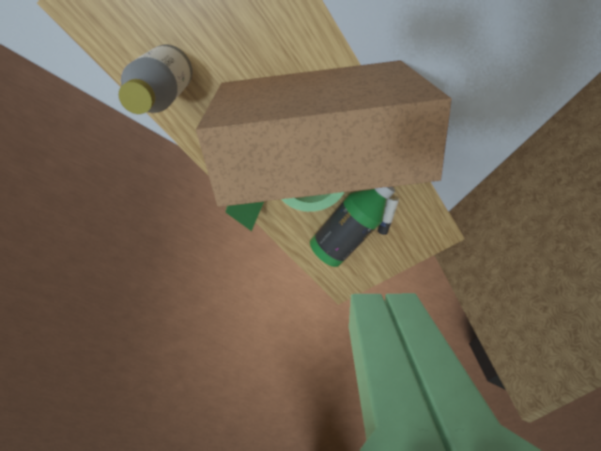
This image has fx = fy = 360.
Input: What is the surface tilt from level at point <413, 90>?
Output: Around 90 deg
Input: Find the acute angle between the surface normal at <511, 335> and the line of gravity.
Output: Around 90 deg
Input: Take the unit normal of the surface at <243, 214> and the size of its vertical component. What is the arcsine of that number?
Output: Around 23 deg
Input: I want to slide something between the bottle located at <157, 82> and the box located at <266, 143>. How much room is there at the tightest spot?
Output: Around 0.036 meters
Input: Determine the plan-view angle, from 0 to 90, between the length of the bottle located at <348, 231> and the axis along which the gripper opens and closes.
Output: Around 56 deg
